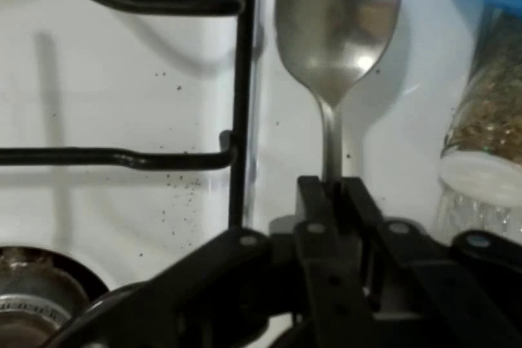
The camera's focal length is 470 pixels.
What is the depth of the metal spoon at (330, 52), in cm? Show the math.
True size ≈ 3.5 cm
Edge pixels: (277, 45), (379, 59)
Size in the image = √((379 - 277)² + (59 - 45)²) = 103 px
Distance = focal length · true size / size in the image = 470 · 3.5 / 103 = 16.0 cm
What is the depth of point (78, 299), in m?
0.265
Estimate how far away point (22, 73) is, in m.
0.209
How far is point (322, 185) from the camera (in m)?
0.168
